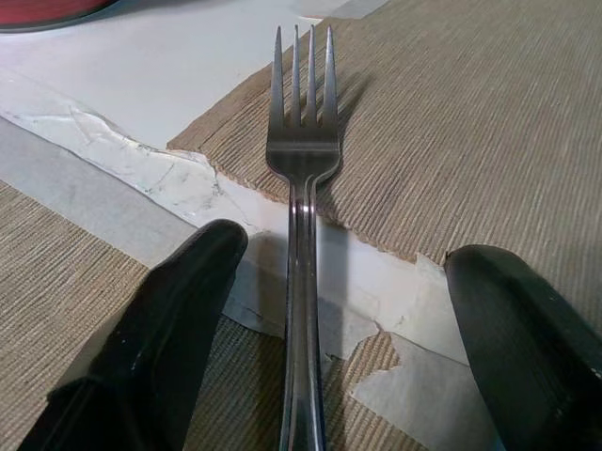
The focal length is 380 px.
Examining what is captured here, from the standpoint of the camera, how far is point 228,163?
0.138 m

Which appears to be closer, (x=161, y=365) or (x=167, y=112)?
(x=161, y=365)

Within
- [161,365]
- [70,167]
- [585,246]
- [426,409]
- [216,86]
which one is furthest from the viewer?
[216,86]

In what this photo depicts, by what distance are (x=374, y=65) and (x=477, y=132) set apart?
0.056 meters

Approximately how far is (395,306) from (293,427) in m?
0.044

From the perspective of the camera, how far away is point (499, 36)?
7.23 inches

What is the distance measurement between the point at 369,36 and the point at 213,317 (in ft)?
0.525

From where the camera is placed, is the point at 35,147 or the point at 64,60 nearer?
the point at 35,147

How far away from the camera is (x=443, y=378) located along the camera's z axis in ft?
0.311

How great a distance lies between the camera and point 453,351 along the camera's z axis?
99mm

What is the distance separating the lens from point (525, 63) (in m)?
0.170

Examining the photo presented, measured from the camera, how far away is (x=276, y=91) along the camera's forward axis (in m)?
0.152

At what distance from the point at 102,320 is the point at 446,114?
5.48 inches

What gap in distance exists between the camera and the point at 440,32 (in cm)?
18.7

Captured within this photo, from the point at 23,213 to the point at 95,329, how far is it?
0.180 ft

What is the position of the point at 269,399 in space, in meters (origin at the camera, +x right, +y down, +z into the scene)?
(-0.009, 0.042, 0.092)

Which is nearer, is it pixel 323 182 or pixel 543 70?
pixel 323 182

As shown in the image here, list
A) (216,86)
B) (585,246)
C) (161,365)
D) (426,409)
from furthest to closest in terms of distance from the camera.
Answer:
1. (216,86)
2. (585,246)
3. (426,409)
4. (161,365)

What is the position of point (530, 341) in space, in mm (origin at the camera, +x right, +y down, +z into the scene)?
(39, 20, 66)

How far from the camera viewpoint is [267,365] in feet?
0.319

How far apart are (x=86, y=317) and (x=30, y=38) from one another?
171mm

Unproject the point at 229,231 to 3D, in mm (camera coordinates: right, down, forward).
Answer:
(-19, 2, 96)

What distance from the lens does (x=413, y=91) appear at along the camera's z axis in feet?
0.525
